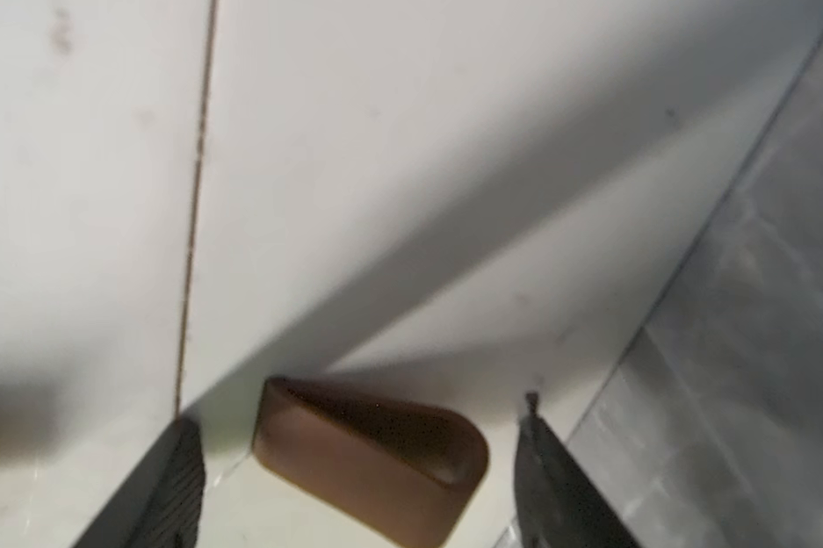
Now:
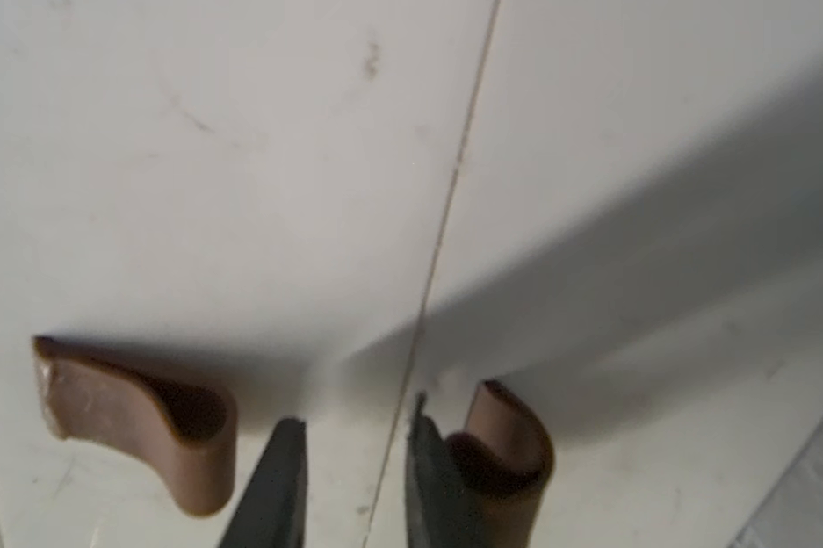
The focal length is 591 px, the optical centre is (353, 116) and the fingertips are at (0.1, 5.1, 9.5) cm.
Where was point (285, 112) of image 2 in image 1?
out of view
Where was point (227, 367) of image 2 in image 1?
out of view
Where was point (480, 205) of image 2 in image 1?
[236, 201]
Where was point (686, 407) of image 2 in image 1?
[483, 375]
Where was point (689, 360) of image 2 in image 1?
[483, 333]
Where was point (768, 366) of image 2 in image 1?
[559, 332]
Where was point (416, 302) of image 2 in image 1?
[176, 311]
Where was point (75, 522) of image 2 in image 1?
out of view
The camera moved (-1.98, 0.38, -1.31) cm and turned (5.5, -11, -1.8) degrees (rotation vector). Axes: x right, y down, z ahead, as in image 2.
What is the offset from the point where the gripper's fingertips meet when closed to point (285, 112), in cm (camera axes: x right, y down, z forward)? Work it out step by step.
In image 1: out of view, so can't triangulate
Depth ≈ 7.9 cm
Right of the camera = (x - centre x) × depth / focal length = (285 - 353) × 7.9 / 591 = -0.9 cm
Down from the camera = (y - centre y) × depth / focal length = (112 - 116) × 7.9 / 591 = -0.1 cm
Offset = (right, down, depth) - fingertips = (-0.9, -0.1, 7.9) - (0.1, 5.1, 9.5) = (-1.0, -5.2, -1.6) cm
Between the fingers? no
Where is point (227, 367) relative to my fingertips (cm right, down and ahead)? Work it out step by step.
In image 1: out of view, so can't triangulate
Depth ≈ 10.2 cm
Right of the camera ≈ -2.2 cm
Down from the camera ≈ 4.0 cm
Offset = (right, down, depth) - fingertips = (-2.2, 4.0, 10.2) - (0.1, 5.1, 9.5) = (-2.3, -1.1, 0.7) cm
Between the fingers? maybe
